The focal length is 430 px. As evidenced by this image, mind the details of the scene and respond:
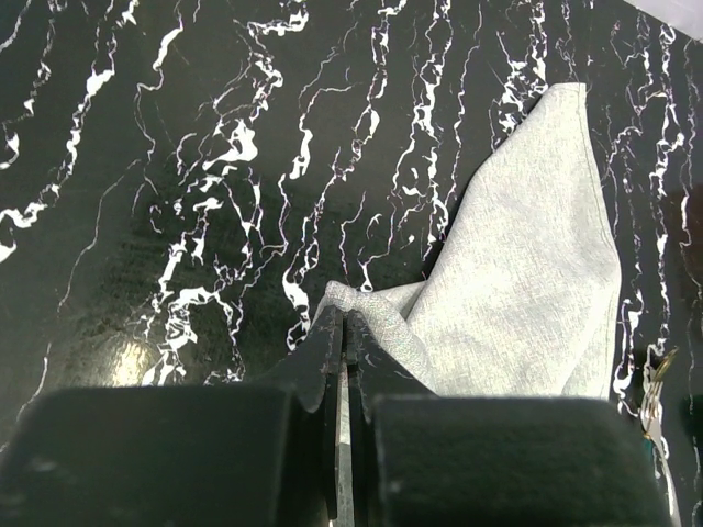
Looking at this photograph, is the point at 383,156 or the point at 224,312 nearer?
the point at 224,312

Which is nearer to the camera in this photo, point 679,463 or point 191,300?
point 191,300

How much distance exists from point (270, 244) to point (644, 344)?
0.407m

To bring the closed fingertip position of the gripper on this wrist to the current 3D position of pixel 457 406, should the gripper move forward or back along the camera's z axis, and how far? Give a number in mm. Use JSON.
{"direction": "back", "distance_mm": 116}

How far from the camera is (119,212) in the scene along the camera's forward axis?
33.1 centimetres

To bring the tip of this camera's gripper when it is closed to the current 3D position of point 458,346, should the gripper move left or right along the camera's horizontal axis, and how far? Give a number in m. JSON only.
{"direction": "right", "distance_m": 0.090}

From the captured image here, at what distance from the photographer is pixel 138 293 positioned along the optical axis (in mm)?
322

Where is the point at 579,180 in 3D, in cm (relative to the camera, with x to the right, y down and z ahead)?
(25.5, -9.8, 47.9)

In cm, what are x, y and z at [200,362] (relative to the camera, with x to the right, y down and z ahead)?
(-11.6, 7.2, 32.4)

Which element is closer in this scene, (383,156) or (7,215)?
(7,215)

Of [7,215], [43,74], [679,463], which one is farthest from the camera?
[679,463]

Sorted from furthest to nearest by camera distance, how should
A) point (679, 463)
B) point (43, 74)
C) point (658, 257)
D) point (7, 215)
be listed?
point (658, 257), point (679, 463), point (43, 74), point (7, 215)

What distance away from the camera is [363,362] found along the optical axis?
0.096m

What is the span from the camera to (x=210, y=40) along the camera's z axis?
15.25 inches

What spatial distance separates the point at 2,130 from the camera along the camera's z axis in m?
0.320

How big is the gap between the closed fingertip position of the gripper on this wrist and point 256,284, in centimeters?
21.5

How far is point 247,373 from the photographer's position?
33.2cm

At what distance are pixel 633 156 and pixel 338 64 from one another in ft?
1.231

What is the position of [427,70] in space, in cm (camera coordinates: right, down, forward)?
(7.9, -21.0, 45.3)

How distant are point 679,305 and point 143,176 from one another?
0.572m

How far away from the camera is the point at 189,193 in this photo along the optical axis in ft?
1.150

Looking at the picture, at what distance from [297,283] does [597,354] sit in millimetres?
305

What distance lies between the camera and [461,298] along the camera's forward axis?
1.216 ft

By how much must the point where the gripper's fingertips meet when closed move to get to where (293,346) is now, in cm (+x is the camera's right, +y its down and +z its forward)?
(-4.6, 4.5, 19.8)

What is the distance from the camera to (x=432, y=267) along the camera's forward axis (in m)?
0.401

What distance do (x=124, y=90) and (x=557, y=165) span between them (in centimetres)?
43.6

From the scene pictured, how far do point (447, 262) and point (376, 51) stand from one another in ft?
0.776
